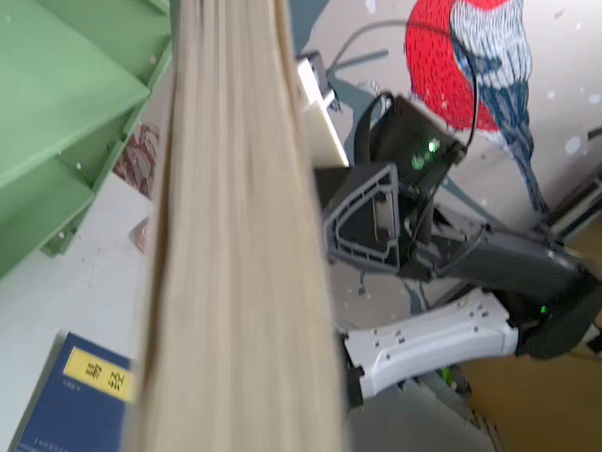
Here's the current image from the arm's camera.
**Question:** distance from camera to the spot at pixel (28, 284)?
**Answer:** 47.9 centimeters.

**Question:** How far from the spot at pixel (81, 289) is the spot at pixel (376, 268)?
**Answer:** Approximately 43.5 centimeters.

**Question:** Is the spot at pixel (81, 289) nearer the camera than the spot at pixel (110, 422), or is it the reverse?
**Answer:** The spot at pixel (110, 422) is the nearer one.

